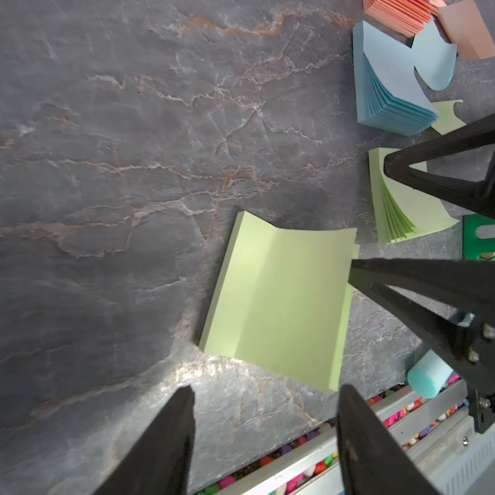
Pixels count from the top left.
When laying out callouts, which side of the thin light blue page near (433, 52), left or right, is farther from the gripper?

right

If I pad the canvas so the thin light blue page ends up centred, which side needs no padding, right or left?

left

